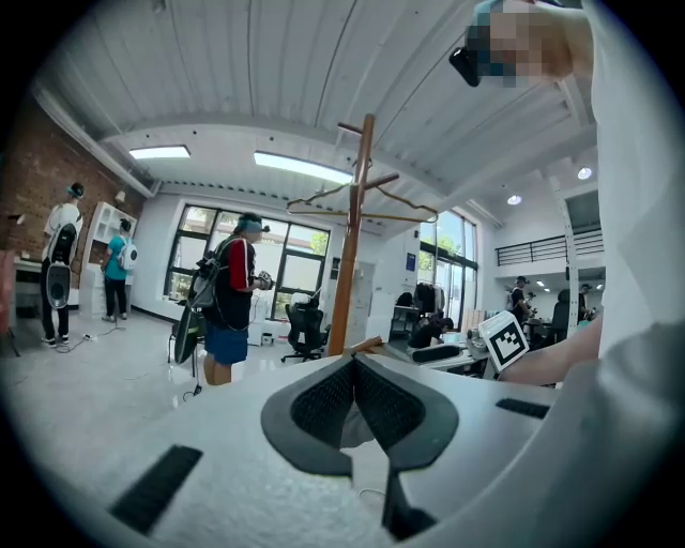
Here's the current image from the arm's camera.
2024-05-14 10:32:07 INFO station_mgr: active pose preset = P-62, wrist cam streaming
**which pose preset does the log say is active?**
P-62

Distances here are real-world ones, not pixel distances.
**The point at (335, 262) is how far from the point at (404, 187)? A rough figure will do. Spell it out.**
One hundred seventy-six centimetres.

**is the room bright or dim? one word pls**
Bright

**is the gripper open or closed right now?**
The gripper looks partly open, with a gap between the jaws that narrows to the tips.

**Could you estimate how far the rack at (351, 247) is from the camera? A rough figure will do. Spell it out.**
Thirty-four centimetres.

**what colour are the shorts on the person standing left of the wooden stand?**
Blue

